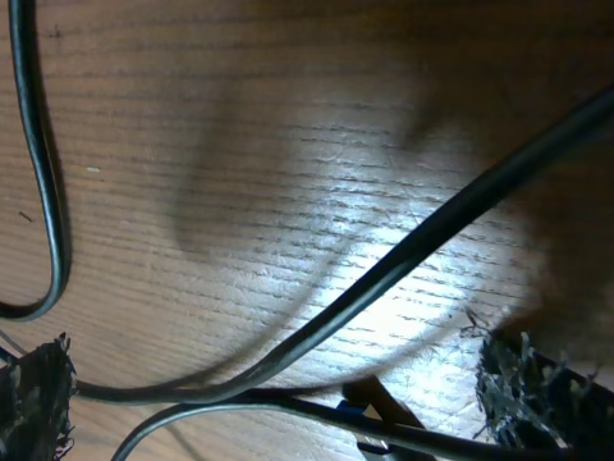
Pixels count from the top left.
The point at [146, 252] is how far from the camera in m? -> 0.122
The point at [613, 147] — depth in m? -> 0.075
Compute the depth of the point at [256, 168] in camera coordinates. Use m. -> 0.097
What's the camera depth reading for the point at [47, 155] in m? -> 0.117
